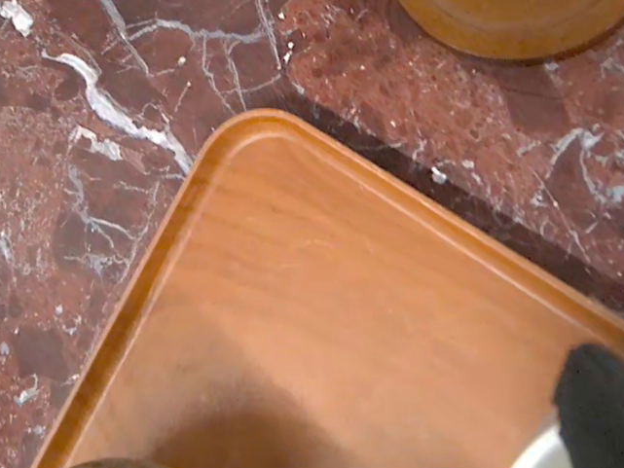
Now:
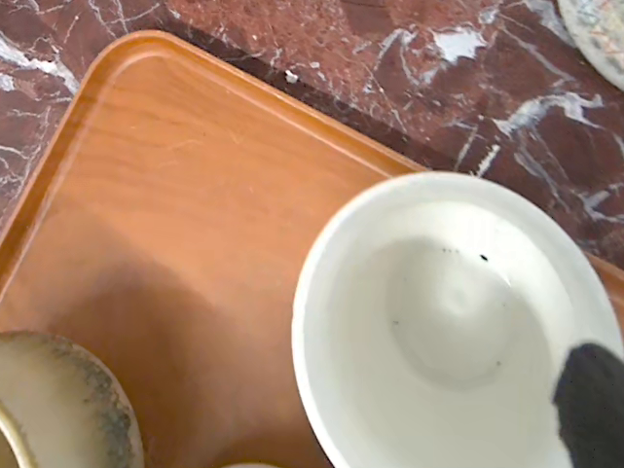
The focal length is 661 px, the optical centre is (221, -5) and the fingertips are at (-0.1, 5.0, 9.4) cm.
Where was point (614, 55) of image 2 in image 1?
out of view
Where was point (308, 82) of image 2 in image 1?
[459, 184]
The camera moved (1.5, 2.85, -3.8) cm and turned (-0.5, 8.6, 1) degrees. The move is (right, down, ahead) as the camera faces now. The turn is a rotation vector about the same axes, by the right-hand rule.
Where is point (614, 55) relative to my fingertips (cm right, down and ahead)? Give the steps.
In image 1: out of view, so can't triangulate
Depth by eye ~ 27.0 cm
Right of the camera ~ 16.1 cm
Down from the camera ~ 2.3 cm
Offset = (right, down, depth) - fingertips = (16.1, 2.3, 27.0) - (-0.1, 5.0, 9.4) = (16.2, -2.7, 17.6) cm
Between the fingers? no
